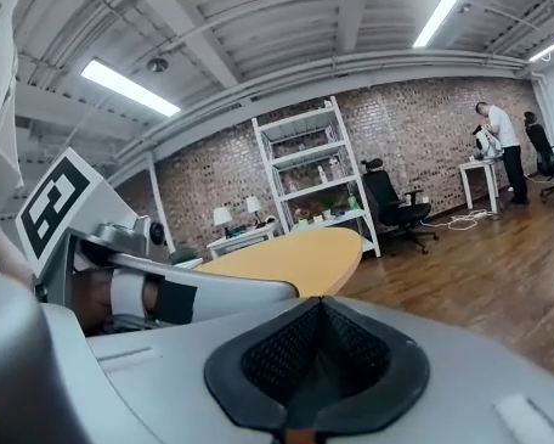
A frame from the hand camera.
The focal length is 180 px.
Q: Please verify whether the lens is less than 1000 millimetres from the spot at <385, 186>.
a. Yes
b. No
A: b
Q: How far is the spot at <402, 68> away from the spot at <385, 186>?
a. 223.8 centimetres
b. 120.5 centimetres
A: a
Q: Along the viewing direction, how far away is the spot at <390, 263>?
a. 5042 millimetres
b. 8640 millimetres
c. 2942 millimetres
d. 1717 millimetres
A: d
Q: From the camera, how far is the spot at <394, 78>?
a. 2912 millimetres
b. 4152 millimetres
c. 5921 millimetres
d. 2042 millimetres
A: d
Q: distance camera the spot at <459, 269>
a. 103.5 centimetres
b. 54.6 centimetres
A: a
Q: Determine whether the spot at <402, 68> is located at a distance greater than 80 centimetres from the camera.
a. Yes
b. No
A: a
